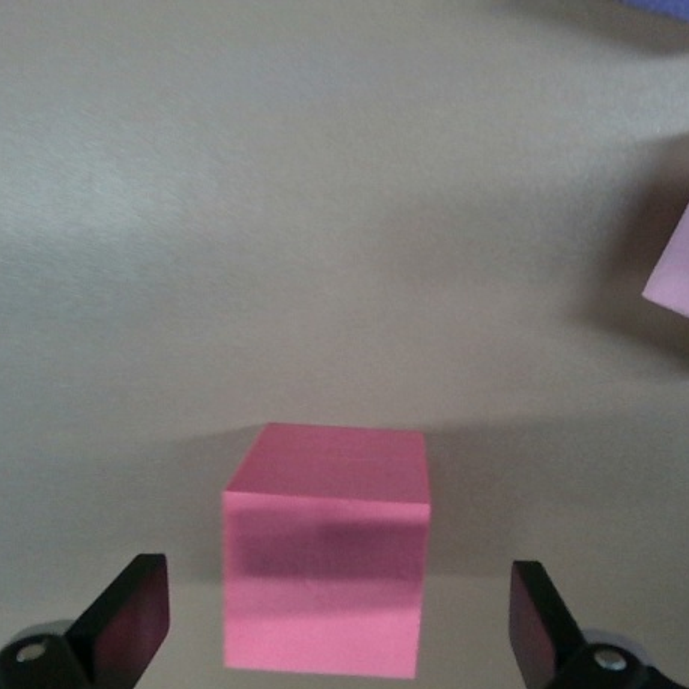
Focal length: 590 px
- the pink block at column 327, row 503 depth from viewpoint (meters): 0.166
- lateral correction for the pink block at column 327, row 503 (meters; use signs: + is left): 0.004
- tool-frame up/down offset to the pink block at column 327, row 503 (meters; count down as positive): -0.023
